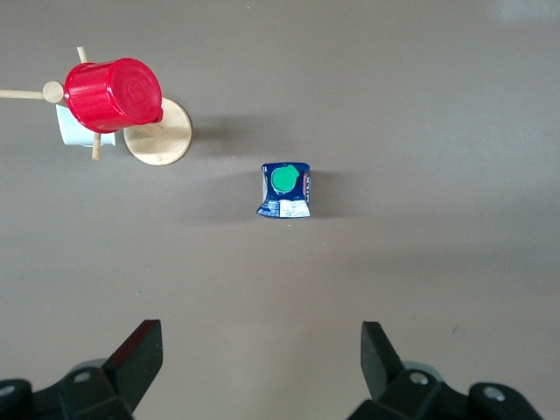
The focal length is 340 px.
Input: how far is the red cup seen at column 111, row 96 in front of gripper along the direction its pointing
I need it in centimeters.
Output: 18.7
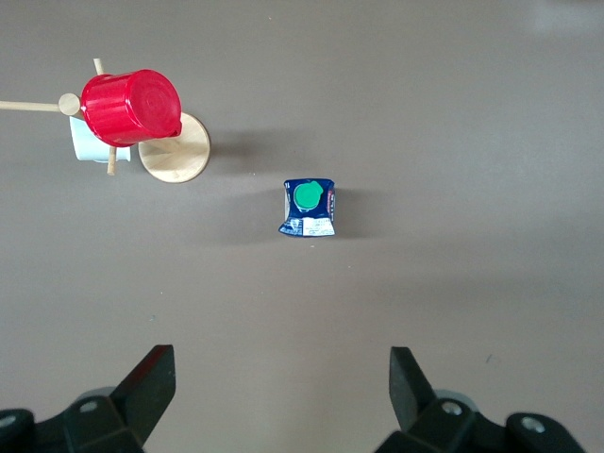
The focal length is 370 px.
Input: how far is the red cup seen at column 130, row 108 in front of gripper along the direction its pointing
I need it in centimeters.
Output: 20.3
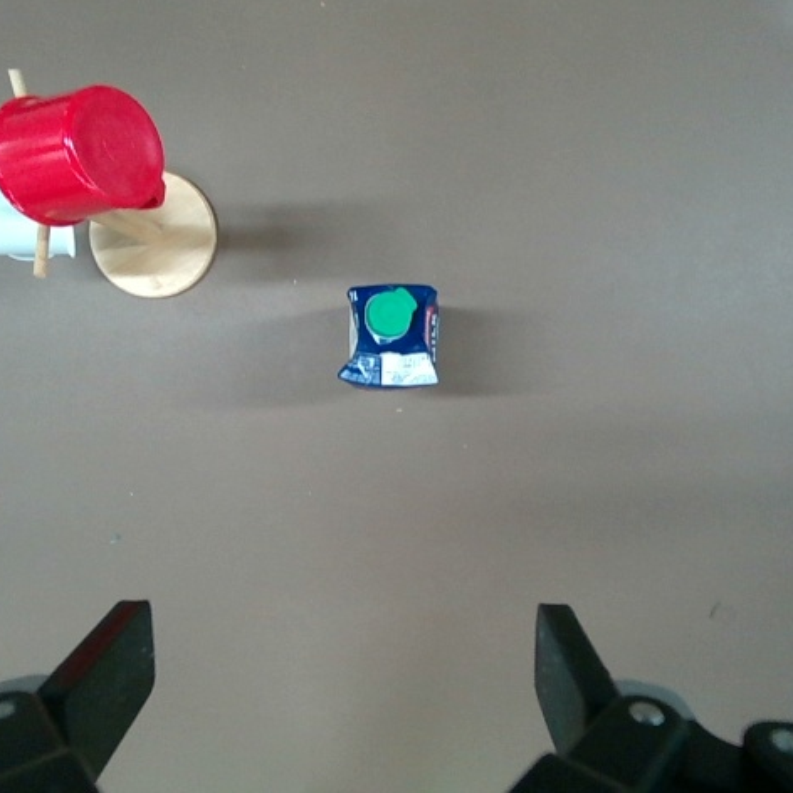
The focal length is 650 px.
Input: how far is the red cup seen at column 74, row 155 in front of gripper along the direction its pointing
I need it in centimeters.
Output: 20.5
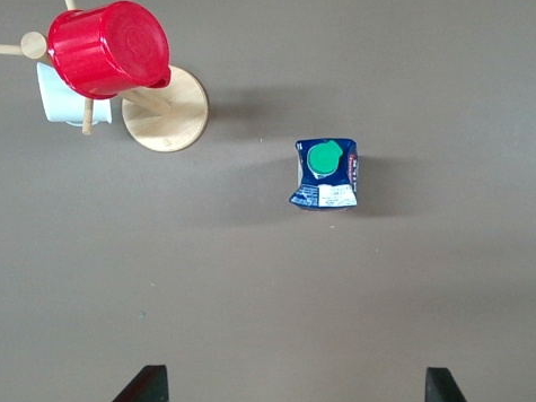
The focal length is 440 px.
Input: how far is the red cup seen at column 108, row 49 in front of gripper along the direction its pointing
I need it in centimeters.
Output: 20.2
